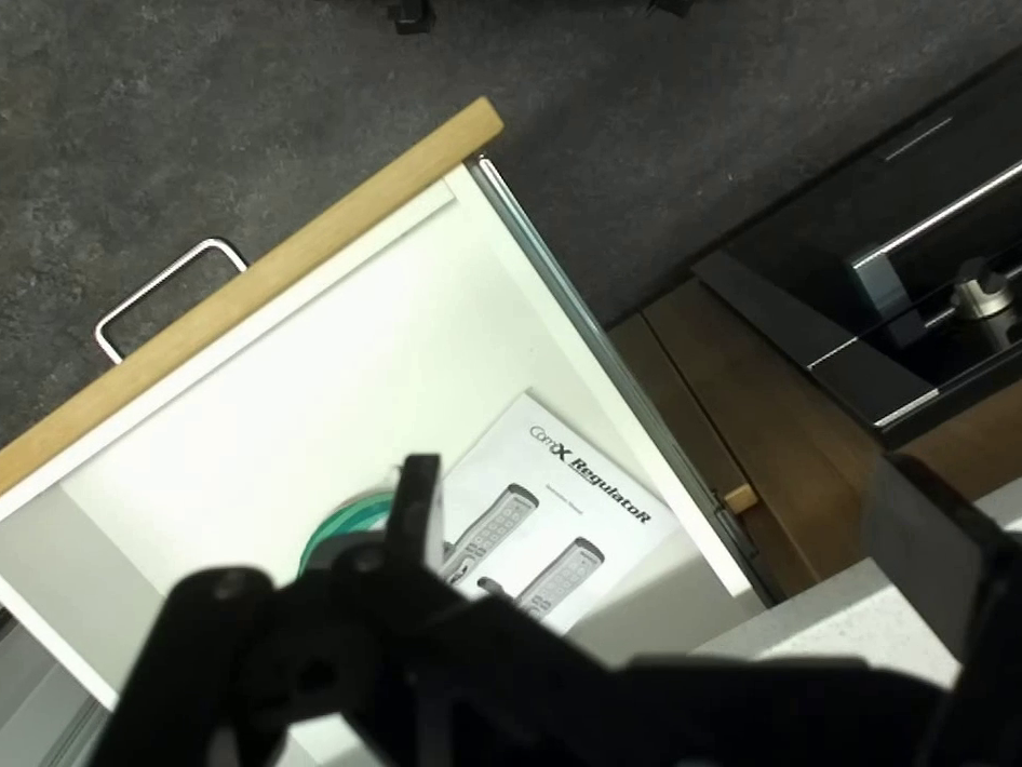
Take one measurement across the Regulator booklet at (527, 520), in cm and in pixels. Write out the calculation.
Actual span ≈ 14.6 cm
Endpoints: (458, 464), (611, 588)
Span in the image = √((611 - 458)² + (588 - 464)²) = 197 px
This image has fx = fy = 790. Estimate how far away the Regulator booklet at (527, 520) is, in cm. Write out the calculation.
Distance = focal length × actual span / span in the image = 790 × 14.6 / 197 = 58.5 cm
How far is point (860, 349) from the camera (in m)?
0.608
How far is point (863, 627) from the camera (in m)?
0.405
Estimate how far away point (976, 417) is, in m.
0.487
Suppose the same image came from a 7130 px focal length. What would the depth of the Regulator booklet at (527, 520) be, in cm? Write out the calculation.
Distance = focal length × actual span / span in the image = 7130 × 14.6 / 197 = 528.4 cm
